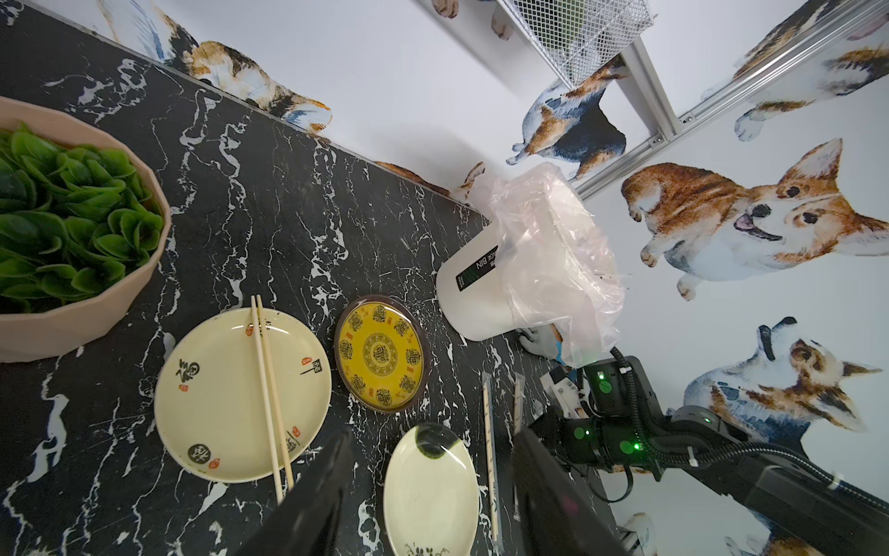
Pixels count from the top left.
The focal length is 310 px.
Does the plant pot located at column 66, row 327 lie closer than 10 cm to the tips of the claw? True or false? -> false
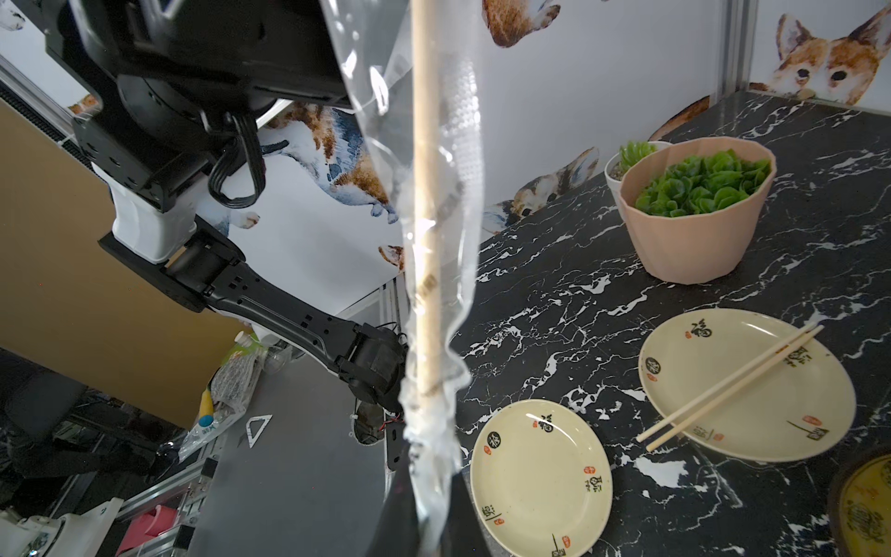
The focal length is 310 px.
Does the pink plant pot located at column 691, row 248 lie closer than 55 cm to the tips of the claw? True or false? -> true
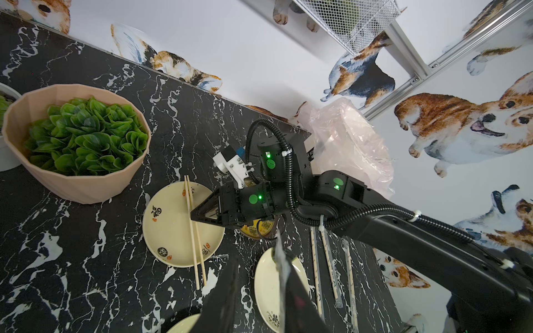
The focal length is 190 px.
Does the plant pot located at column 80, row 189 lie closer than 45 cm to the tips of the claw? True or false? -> true
